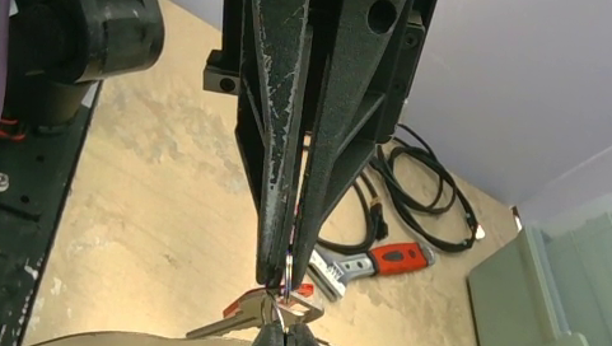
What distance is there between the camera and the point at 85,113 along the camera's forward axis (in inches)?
18.86

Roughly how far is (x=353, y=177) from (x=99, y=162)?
331 millimetres

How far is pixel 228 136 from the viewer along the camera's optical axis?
1.959 ft

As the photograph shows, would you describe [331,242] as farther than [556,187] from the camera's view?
No

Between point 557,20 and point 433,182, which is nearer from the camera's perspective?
point 557,20

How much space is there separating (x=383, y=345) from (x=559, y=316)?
7.68 inches

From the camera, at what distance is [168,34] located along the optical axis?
631mm

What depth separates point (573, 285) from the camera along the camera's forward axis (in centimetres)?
61.1

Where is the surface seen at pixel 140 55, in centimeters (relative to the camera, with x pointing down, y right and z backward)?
(-7.9, -11.3, -37.9)

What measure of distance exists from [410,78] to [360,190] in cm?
49.2

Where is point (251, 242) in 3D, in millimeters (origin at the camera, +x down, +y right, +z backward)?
(67, -53, -526)

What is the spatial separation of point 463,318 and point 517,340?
80mm

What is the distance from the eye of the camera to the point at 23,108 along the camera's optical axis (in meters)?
0.403

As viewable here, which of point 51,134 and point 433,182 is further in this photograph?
point 433,182

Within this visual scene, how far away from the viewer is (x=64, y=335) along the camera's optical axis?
36.2 centimetres

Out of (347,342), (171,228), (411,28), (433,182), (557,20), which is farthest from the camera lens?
(433,182)

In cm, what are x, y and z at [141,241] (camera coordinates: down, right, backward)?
(5.6, -13.5, -44.7)

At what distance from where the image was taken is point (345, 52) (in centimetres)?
15.9

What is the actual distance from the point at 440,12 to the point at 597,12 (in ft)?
0.672

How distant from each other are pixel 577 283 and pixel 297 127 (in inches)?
21.98

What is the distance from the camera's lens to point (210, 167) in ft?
1.806

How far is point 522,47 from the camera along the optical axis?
0.763 m

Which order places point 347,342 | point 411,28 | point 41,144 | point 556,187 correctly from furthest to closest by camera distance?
point 556,187
point 347,342
point 41,144
point 411,28
